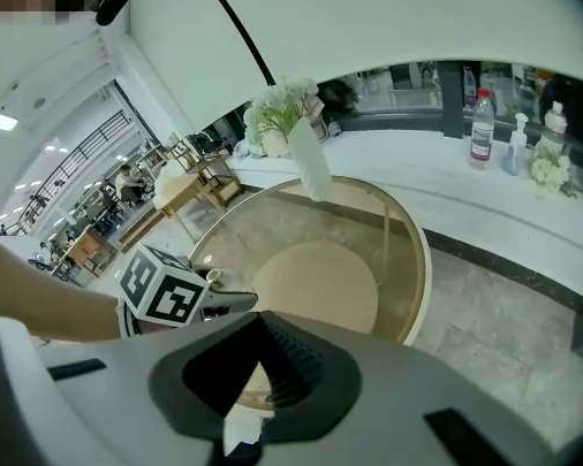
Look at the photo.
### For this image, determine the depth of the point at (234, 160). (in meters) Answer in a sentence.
The distance between the lens and the point at (234, 160) is 1.461 meters.

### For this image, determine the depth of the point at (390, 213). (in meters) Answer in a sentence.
The distance between the lens and the point at (390, 213) is 0.396 meters.

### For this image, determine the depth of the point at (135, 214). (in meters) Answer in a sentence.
The distance between the lens and the point at (135, 214) is 2.687 meters.

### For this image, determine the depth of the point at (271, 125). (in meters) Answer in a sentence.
The distance between the lens and the point at (271, 125) is 0.318 meters.

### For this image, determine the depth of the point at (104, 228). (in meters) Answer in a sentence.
The distance between the lens and the point at (104, 228) is 2.818 meters.

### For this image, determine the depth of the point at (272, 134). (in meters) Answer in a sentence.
The distance between the lens and the point at (272, 134) is 0.828 meters.

